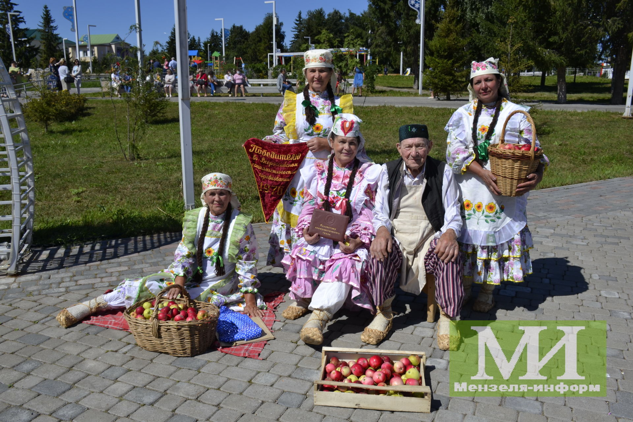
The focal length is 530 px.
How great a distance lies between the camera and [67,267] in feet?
20.5

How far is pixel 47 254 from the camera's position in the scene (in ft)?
21.8

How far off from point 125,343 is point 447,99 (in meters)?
23.4

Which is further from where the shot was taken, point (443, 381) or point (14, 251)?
point (14, 251)

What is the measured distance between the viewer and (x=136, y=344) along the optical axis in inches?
175

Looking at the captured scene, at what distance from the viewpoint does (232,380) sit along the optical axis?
3904 mm

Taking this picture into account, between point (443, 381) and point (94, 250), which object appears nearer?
point (443, 381)

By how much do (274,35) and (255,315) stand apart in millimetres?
35303

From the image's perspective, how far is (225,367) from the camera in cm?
411

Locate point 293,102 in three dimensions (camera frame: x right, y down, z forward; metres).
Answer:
(-0.24, -1.12, 5.52)

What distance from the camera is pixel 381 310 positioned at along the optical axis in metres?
4.62

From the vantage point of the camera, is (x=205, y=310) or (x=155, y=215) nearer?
(x=205, y=310)

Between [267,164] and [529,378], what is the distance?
9.99ft

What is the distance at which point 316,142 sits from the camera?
524 centimetres

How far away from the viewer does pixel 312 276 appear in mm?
4773

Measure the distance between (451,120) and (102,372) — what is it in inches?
140

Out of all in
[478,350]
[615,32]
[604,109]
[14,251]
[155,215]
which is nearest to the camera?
[478,350]

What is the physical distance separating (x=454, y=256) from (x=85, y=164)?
10765 mm

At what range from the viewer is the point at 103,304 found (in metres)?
4.89

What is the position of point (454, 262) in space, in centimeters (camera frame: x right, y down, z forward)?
(113, 42, 438)

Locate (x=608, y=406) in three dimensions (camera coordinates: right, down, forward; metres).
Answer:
(1.94, 1.30, 3.56)

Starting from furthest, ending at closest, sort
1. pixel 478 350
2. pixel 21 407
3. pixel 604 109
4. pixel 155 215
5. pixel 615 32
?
pixel 615 32 > pixel 604 109 > pixel 155 215 > pixel 478 350 > pixel 21 407

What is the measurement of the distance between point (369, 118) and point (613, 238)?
12082 millimetres
